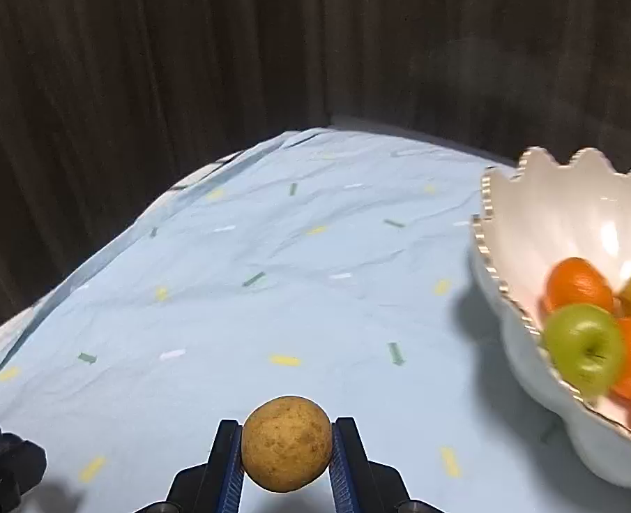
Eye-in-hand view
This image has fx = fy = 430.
Q1. Depth-wise, which is further back, the surface at (x=504, y=176) or the surface at (x=319, y=42)?
A1. surface at (x=319, y=42)

Q2. How much farther from the viewer is the surface at (x=507, y=195) than the surface at (x=47, y=475) in cm?
A2. 9.0

Q3. What's the depth of the surface at (x=1, y=280) in this frame in cm?
A3. 60.3

Q4. The surface at (x=286, y=165) is less than 20 cm from camera, true?
A4. nope

Q5. Can you tell if the surface at (x=463, y=443) is more than 30 cm away from the camera?
A5. nope

Q6. What distance separates the surface at (x=286, y=165) from the surface at (x=47, y=475) in cm?
A6. 30.9

